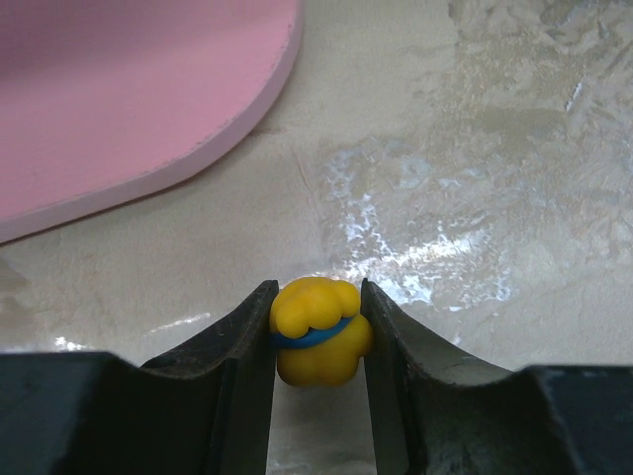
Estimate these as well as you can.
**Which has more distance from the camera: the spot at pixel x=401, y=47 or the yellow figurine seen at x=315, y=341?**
spot at pixel x=401, y=47

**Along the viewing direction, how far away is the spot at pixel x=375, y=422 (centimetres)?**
11.2

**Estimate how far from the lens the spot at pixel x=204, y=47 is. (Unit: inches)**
6.0

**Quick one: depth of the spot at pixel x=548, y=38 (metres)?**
0.183

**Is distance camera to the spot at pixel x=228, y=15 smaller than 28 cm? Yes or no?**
Yes.

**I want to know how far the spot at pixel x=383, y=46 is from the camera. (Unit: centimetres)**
18.4

